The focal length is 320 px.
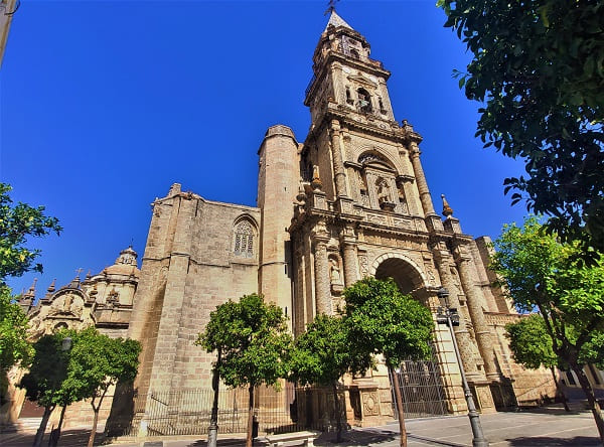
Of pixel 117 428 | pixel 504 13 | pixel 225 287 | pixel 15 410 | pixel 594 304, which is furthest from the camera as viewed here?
pixel 15 410

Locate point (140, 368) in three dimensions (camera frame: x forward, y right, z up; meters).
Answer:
(15.83, -8.10, -7.29)

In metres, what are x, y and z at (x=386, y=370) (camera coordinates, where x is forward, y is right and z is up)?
(14.95, 3.98, -6.98)

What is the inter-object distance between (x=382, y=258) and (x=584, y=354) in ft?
37.3

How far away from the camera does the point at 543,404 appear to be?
19516 mm

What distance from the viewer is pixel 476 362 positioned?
1606 cm

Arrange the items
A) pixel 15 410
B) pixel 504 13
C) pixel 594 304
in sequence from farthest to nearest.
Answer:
1. pixel 15 410
2. pixel 594 304
3. pixel 504 13

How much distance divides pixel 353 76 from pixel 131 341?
82.2ft

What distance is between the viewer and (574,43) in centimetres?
350

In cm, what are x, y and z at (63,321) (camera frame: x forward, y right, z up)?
(2861, -2157, -889)

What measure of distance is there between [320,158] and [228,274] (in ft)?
33.8

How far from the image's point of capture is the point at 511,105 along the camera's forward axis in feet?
17.9

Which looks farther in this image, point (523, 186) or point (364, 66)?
point (364, 66)

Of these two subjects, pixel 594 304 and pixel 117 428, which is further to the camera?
pixel 117 428

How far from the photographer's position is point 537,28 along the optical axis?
158 inches

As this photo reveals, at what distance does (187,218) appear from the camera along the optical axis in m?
19.6

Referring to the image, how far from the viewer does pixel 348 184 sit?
1969 centimetres

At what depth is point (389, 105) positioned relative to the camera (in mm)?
26656

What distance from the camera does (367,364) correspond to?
11.0 m

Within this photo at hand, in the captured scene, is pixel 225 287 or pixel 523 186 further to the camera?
pixel 225 287

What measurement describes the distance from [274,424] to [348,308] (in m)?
7.55

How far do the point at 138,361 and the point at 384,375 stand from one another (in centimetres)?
1172

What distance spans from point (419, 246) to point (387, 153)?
7.52 m
